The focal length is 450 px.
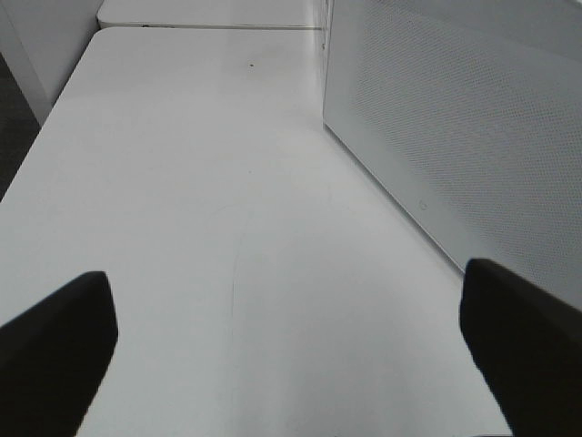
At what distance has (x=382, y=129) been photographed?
0.45 m

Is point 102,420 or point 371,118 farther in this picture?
point 371,118

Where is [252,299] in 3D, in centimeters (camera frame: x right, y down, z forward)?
(-3.3, 9.0, 40.1)

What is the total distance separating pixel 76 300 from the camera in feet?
0.33

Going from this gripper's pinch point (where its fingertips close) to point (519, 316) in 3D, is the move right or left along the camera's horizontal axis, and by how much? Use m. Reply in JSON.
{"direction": "right", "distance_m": 0.049}

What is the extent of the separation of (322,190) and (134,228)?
0.20 metres

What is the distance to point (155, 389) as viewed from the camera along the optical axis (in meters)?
0.35

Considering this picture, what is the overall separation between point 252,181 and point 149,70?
10.71 inches

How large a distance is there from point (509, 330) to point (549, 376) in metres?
0.01

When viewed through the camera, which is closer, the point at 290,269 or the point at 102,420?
the point at 102,420

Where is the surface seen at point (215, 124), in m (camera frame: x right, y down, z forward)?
(-0.092, -0.093, 0.565)

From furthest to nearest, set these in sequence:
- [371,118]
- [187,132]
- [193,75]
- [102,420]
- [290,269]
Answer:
[193,75] → [187,132] → [371,118] → [290,269] → [102,420]

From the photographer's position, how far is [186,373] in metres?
0.36

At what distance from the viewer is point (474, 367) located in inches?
14.30

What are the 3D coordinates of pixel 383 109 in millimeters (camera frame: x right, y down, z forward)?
(90, -85, 433)

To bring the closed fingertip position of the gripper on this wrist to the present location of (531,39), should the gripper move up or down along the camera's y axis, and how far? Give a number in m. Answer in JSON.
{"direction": "up", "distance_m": 0.126}

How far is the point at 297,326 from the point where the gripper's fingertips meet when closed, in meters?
0.28

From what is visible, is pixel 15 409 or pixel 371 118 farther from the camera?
pixel 371 118

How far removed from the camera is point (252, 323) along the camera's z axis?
1.268 feet

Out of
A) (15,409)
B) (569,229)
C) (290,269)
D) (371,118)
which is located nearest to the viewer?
(15,409)

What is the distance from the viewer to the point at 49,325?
0.300 feet

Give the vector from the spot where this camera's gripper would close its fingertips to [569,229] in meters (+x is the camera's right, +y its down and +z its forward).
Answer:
(0.181, -0.012, 0.172)

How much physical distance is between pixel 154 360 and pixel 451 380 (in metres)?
0.24

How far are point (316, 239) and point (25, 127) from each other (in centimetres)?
173.5

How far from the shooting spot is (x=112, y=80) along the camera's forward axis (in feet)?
2.06

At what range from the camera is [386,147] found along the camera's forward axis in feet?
1.48

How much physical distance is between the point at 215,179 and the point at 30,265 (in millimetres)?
197
